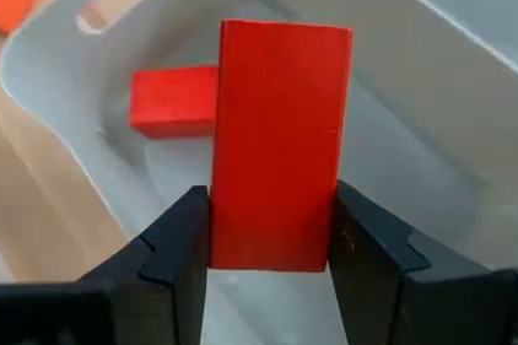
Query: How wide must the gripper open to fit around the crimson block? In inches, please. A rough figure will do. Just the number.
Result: 1
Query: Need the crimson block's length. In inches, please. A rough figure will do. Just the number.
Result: 2
